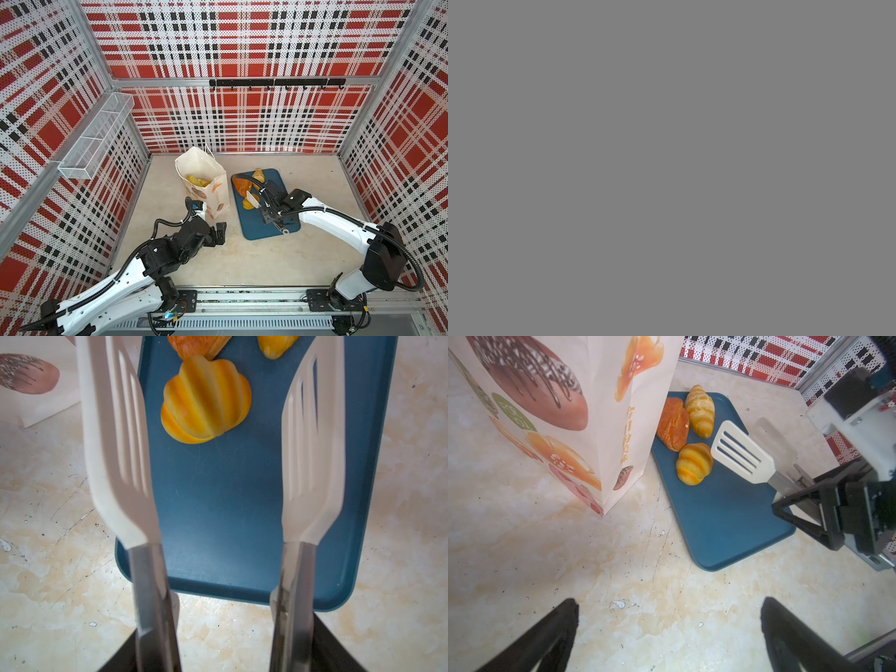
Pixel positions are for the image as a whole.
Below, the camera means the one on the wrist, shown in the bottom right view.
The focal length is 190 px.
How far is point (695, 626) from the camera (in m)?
0.282
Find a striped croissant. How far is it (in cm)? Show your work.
Location: (700, 412)
Opposite edges: (688, 415), (714, 407)
Apparent size = √((714 − 688)² + (415 − 407)²) = 27 px
Actual size ≈ 5.9 cm
Distance from the camera = focal length × actual size / apparent size = 190 × 5.9 / 27 = 41.5 cm
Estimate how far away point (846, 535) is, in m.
0.183
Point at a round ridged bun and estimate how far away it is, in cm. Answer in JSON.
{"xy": [693, 463], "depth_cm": 34.1}
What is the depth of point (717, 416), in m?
0.482
